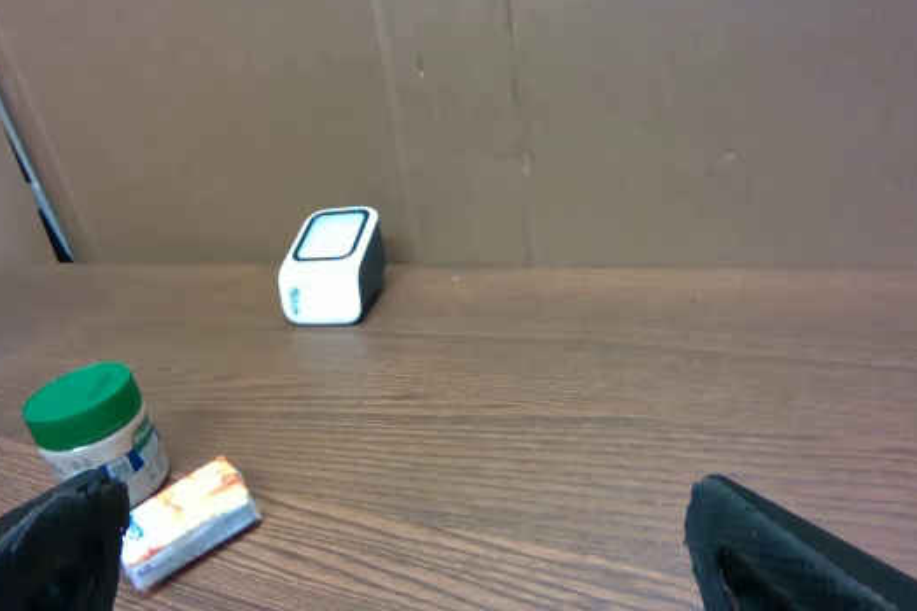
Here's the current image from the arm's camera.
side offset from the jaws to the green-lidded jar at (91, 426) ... left 20 centimeters
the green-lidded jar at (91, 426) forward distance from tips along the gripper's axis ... 20 centimeters
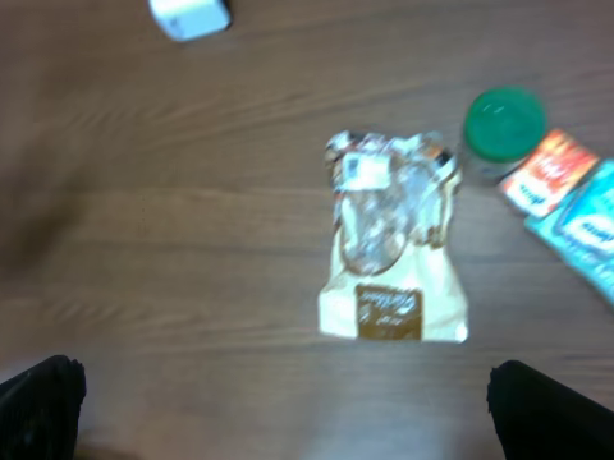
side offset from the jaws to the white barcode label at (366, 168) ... right 7 centimeters
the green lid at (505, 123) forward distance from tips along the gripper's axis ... 29 centimeters
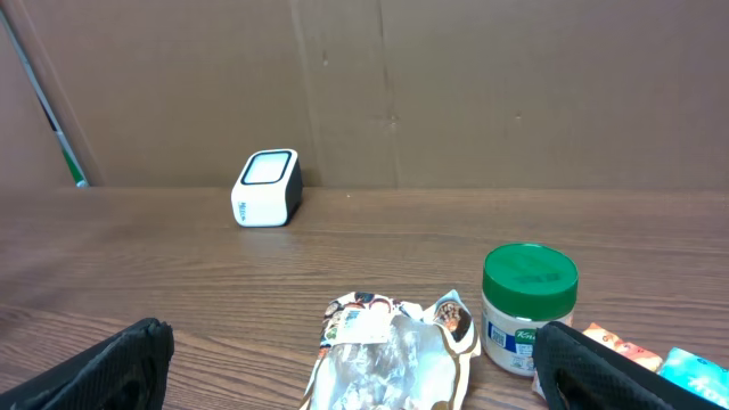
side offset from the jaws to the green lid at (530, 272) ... right 12 centimeters
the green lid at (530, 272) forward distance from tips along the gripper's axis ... 15 centimeters
